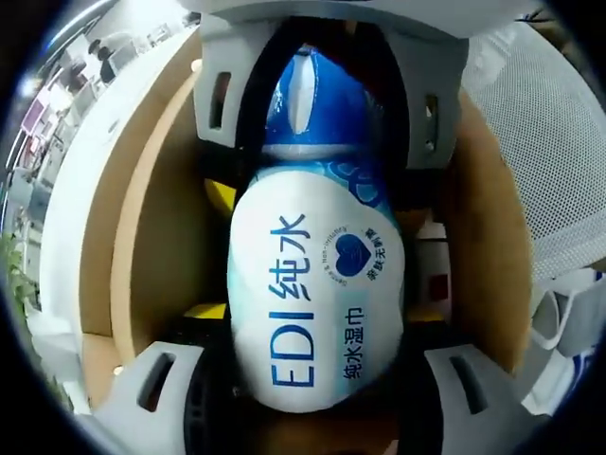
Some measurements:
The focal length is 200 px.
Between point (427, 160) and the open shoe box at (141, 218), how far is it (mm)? 115mm
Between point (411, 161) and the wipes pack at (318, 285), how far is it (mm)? 62mm
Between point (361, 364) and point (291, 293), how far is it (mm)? 42mm
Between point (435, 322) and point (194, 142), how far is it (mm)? 148mm
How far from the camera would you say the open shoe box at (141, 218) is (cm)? 5.5cm
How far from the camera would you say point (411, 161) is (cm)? 7.2cm
